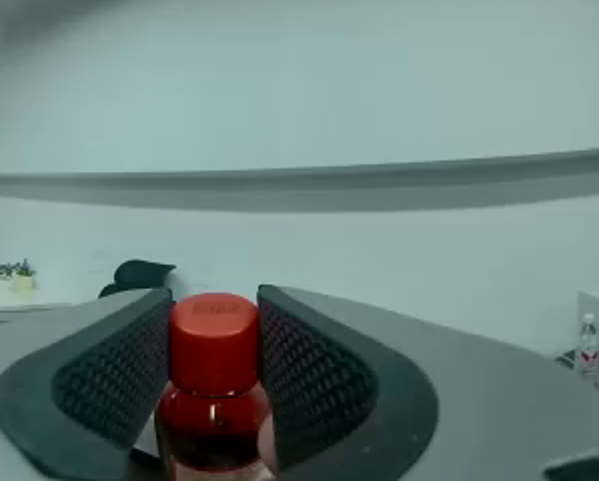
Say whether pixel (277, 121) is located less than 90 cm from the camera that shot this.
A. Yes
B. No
B
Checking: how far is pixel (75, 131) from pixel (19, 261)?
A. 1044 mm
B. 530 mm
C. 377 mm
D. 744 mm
A
